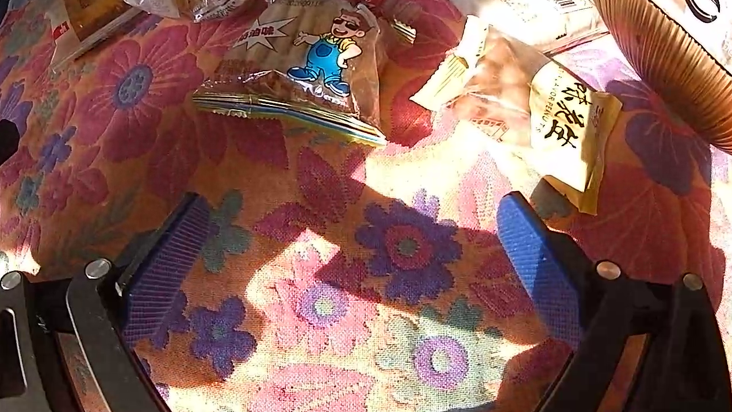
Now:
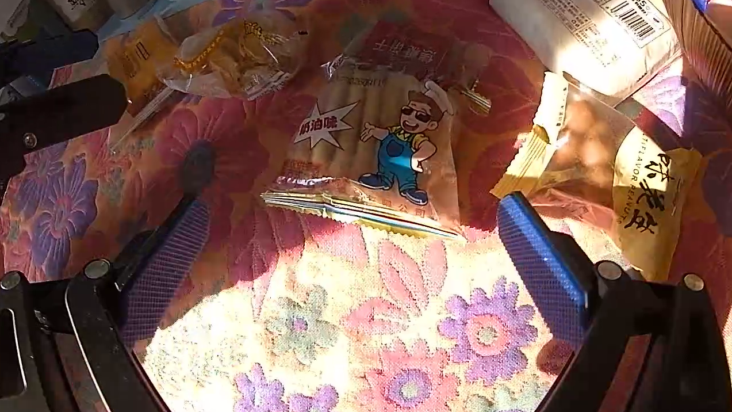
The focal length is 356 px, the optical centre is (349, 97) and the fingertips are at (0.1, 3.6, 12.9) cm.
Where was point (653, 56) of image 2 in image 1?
[574, 23]
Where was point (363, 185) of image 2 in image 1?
[291, 78]
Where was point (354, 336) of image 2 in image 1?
[266, 242]
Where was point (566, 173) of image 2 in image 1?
[483, 88]
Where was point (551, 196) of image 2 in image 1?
[470, 102]
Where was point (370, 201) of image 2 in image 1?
[295, 96]
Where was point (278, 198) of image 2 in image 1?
[207, 99]
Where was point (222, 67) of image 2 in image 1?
out of view
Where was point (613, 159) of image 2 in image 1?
[530, 80]
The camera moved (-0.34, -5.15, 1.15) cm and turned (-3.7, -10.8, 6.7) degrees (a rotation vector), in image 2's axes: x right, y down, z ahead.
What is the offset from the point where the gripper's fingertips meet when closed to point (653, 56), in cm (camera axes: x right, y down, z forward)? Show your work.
Match in image 1: (574, 23)
Lens distortion: too large to triangulate
Estimated depth ≈ 13.9 cm
Right of the camera ≈ 16.5 cm
Down from the camera ≈ -2.3 cm
Offset = (right, down, depth) − fingertips = (16.5, -2.3, 13.9) − (0.1, 3.6, 12.9) = (16.4, -5.9, 1.0) cm
Would closing now pinch that exact spot? no
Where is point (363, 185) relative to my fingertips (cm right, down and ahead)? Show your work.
Match in image 1: (291, 78)
Lens distortion: small
Corrected for the turn = (291, 78) rotated by (3.7, 10.8, -6.7) degrees = (355, 58)
Disparity in y = 58 − 185 = -127 px
Pixels from centre = 58 − 97 = -39 px
Depth = (focal length × move down − pixels from centre × move ahead) / disparity = (356 × (-5.15) − (-39) × 1.15) / (-127) = (-1833.4 − (-44.85)) / (-127) = -1788.55 / (-127) = 14.1 cm
Right of the camera = (x − centre x) × depth / focal length = (363 − 349) × 14.1 / 356 = 0.6 cm
Down from the camera = (y − centre y) × depth / focal length = (185 − 97) × 14.1 / 356 = 3.5 cm
Offset = (right, down, depth) − fingertips = (0.6, 3.5, 14.1) − (0.1, 3.6, 12.9) = (0.5, -0.1, 1.2) cm
Would closing now pinch that exact spot? maybe
